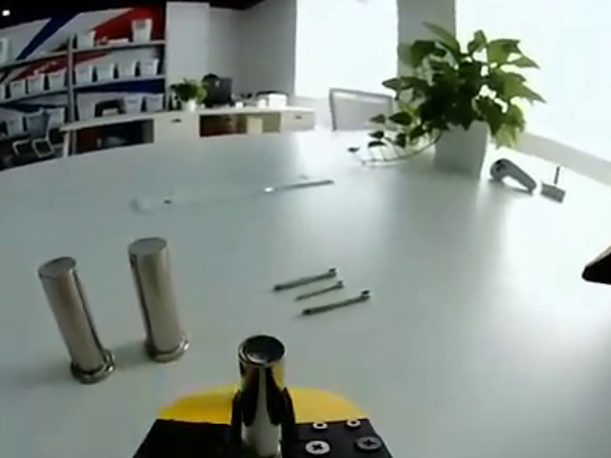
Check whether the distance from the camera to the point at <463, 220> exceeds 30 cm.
yes

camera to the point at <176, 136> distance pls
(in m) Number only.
2.597

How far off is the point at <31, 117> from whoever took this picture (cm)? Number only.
328.5

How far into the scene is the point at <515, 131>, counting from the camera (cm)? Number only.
65.1

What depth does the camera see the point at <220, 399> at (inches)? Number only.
3.5

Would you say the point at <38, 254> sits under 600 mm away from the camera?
yes

